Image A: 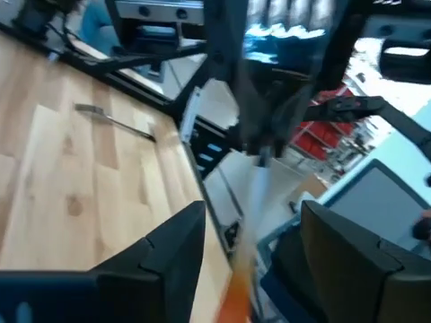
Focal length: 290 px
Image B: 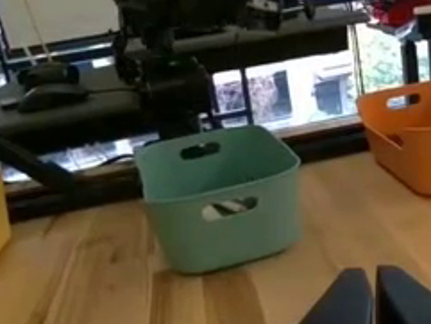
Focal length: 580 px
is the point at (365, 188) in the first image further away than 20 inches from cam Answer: yep
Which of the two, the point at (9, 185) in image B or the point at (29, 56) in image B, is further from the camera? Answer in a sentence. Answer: As for the point at (9, 185) in image B and the point at (29, 56) in image B, the farther away is the point at (29, 56) in image B.
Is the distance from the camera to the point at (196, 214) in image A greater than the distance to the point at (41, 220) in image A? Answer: nope
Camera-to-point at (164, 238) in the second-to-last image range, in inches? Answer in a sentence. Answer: The depth of the point at (164, 238) in the second-to-last image is 2.9 inches.
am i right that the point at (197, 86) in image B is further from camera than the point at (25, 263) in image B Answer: yep
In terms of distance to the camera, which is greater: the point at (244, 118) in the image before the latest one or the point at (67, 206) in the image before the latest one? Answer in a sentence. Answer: Given the point at (244, 118) in the image before the latest one and the point at (67, 206) in the image before the latest one, the farther one from the lens is the point at (67, 206) in the image before the latest one.
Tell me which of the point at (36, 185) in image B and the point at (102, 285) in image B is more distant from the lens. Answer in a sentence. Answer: Of the point at (36, 185) in image B and the point at (102, 285) in image B, the more distant from the viewpoint is the point at (36, 185) in image B.
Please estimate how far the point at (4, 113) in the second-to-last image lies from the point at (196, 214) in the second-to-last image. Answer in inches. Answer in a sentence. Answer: The point at (196, 214) in the second-to-last image lies at a distance from the point at (4, 113) in the second-to-last image of about 17.4 inches.
